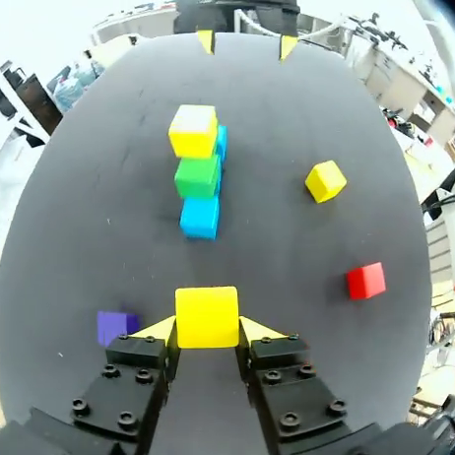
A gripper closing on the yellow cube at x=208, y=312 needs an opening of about 32 millimeters.
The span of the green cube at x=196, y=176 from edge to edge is 34 millimeters.
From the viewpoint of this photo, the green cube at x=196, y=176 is 157 millimeters away.
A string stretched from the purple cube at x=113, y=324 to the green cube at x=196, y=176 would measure 142 millimeters.
